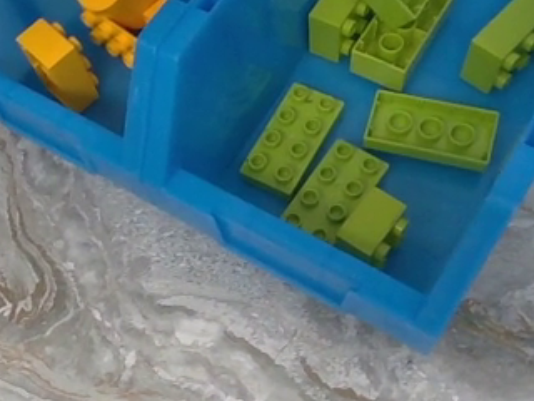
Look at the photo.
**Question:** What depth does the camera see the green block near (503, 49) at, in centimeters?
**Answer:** Measured from the camera, the green block near (503, 49) is 33.1 cm away.

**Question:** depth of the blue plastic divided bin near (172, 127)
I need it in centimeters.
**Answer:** The blue plastic divided bin near (172, 127) has a depth from the camera of 29.1 cm.

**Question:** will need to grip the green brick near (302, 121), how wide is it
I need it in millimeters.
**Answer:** Edge to edge, the green brick near (302, 121) spans 31 mm.

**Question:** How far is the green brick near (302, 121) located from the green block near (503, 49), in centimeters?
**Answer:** Measured point to point, the green brick near (302, 121) and the green block near (503, 49) are 10.7 cm apart.

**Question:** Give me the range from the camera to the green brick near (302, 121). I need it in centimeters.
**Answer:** Relative to the camera, the green brick near (302, 121) sits at a depth of 35.9 cm.

